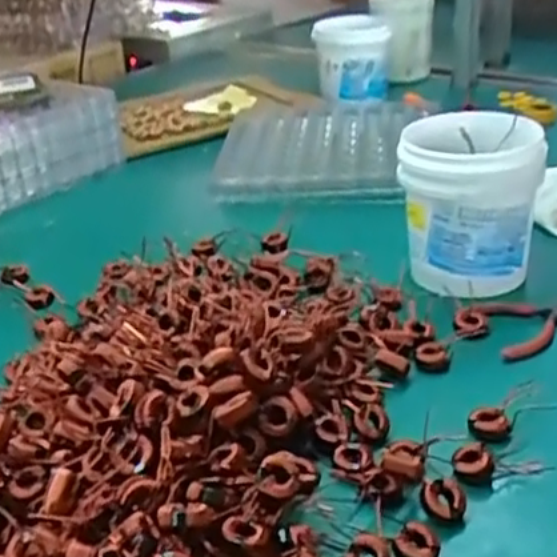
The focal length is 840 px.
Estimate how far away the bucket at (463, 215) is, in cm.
79.2
